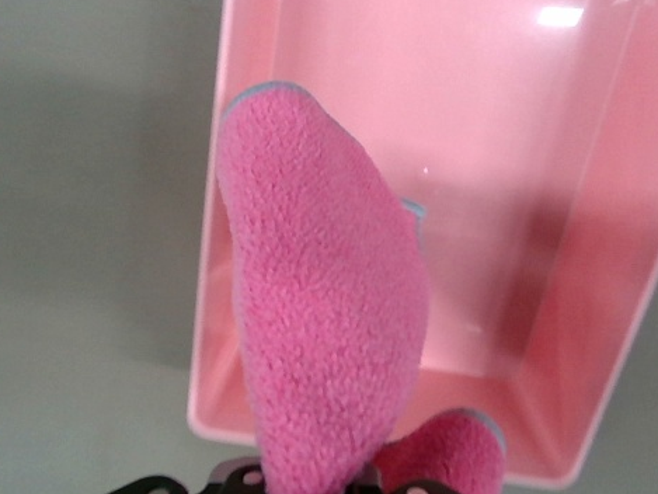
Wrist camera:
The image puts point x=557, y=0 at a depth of 33.0 cm.
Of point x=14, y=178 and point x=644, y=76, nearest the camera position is point x=644, y=76.
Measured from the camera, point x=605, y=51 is 33.9 cm away.
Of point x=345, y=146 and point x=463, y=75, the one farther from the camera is point x=463, y=75.
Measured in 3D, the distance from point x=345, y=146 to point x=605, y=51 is 26.5 cm.
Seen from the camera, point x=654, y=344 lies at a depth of 41.0 cm.
